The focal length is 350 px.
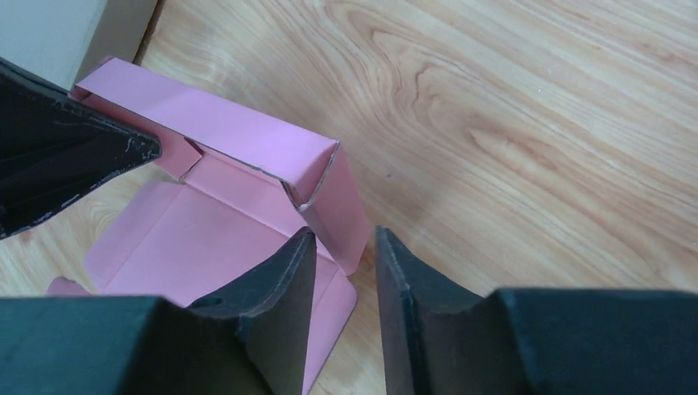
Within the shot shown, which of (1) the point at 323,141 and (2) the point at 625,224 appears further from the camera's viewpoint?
(2) the point at 625,224

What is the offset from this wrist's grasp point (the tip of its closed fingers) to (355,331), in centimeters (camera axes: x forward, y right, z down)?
(3.9, 1.1, 5.4)

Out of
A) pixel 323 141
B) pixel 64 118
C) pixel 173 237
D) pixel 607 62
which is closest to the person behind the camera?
pixel 323 141

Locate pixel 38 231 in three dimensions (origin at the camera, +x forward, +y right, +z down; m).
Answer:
(0.255, -0.224, 0.026)

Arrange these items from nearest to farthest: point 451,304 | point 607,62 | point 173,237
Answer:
point 451,304, point 607,62, point 173,237

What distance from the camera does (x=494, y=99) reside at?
189mm

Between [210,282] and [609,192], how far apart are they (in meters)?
0.211

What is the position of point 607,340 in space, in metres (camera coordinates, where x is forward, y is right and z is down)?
(0.031, 0.023, 0.013)

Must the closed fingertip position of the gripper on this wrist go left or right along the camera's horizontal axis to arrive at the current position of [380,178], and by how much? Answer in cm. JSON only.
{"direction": "right", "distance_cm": 2.6}

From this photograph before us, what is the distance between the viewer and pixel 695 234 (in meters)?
0.157

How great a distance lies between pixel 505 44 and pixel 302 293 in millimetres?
172

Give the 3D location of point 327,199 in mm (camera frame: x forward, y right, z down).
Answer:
(131, -7, 1)

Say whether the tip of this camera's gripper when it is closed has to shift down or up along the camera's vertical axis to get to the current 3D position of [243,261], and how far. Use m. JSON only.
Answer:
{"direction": "down", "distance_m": 0.019}

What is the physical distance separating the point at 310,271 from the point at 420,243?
0.078 meters

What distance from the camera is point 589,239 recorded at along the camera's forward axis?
0.549 ft

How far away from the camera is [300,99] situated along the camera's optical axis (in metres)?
0.218

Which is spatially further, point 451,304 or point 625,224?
point 625,224

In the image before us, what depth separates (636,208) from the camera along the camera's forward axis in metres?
0.164

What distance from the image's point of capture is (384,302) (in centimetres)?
10.4

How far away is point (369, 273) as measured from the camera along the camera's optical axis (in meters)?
0.191

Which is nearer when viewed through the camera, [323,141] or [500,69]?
[323,141]

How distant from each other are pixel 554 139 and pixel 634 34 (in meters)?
0.066

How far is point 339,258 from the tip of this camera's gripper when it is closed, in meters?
0.017

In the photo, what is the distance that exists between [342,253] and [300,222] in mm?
49

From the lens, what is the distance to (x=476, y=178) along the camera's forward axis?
18.5 cm

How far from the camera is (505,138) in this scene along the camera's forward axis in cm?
18.4

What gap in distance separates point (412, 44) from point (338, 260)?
0.133 meters
